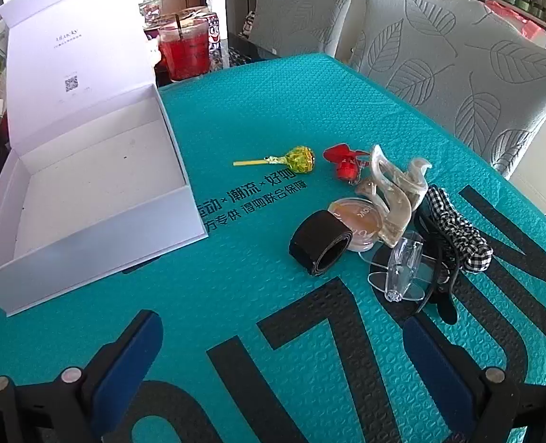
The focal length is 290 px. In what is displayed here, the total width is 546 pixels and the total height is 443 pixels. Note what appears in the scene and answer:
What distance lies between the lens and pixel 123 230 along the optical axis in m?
0.193

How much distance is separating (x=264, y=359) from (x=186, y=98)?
0.368 meters

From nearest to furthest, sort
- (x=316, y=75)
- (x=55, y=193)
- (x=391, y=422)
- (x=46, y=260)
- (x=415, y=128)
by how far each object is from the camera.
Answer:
(x=391, y=422), (x=46, y=260), (x=55, y=193), (x=415, y=128), (x=316, y=75)

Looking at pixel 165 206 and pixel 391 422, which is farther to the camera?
pixel 165 206

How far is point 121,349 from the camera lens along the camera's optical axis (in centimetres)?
7.6

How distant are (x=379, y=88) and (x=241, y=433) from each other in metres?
0.450

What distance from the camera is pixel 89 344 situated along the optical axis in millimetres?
177

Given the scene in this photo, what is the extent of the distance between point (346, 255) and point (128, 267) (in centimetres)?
17.9

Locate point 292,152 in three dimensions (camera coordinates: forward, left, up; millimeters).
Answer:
(277, -18, 67)

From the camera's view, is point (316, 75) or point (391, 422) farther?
point (316, 75)

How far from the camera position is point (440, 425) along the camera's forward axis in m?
0.135

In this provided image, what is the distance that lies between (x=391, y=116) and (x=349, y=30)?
0.536 m

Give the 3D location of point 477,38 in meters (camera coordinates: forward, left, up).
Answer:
(0.358, -0.371, 0.339)

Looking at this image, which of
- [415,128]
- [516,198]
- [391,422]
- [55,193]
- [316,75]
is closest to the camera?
[391,422]

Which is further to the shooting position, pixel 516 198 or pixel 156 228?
pixel 516 198

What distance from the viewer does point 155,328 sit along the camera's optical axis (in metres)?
0.099

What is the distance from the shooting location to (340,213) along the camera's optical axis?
0.236m

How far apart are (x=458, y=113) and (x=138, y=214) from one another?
517 millimetres

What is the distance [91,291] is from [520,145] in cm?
60.6

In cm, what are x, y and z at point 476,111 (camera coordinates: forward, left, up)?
(39.3, -35.2, 19.5)

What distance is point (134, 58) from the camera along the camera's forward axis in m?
0.309

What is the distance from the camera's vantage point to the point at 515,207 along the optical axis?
24.6 cm

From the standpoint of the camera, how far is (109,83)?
30.2cm
